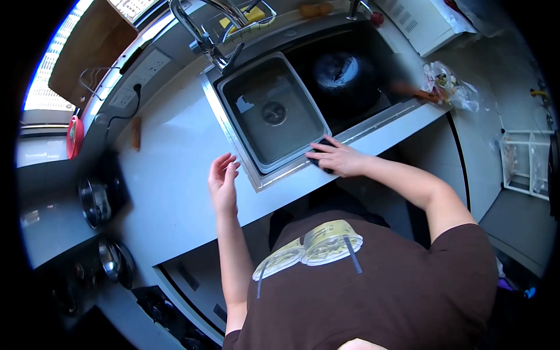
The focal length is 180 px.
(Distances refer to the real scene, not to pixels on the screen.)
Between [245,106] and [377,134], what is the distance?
1.914 ft

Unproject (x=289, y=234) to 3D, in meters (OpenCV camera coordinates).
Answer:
(0.002, 0.133, 0.401)

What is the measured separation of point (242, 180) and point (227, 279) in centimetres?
29.6

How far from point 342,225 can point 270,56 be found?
1.763 feet

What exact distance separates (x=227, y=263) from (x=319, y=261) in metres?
0.219

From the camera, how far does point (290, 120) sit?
0.616 metres

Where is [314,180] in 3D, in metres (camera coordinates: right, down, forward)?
(0.072, 0.012, 0.514)

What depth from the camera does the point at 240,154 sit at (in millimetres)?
521

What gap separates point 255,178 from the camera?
528 millimetres

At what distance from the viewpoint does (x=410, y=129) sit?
512 mm

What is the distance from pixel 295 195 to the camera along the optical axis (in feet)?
1.716

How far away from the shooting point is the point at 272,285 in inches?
7.91

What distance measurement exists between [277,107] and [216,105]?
0.218 meters

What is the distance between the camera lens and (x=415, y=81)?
47.7 centimetres

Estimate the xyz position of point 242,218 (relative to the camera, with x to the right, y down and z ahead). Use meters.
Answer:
(-0.147, 0.131, 0.542)

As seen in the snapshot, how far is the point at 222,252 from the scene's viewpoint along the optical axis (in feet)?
1.092

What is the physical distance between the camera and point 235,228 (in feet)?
1.137
